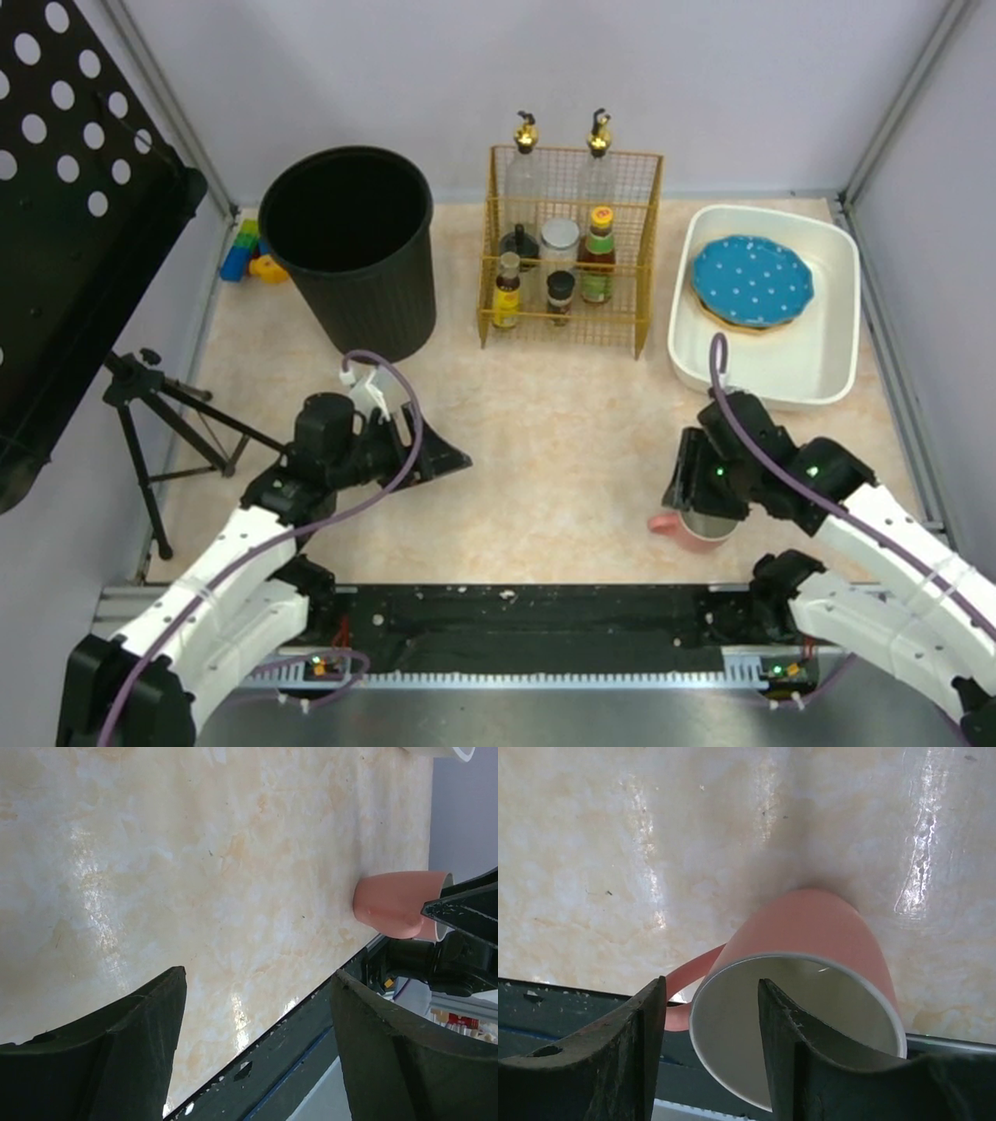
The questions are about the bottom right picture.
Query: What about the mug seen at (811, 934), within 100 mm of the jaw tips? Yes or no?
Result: yes
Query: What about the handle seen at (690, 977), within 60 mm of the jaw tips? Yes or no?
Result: yes
